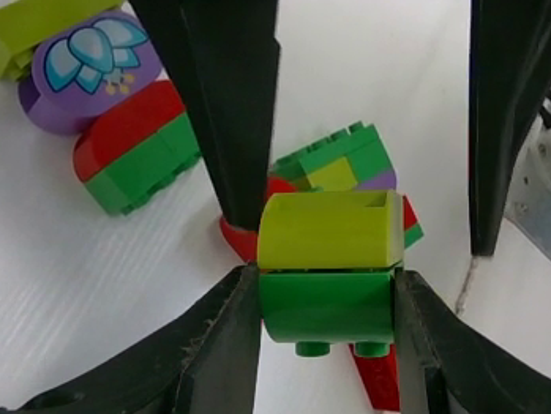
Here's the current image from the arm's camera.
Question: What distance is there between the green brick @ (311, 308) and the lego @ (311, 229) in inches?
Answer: 0.7in

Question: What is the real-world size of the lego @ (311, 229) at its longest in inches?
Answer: 1.4in

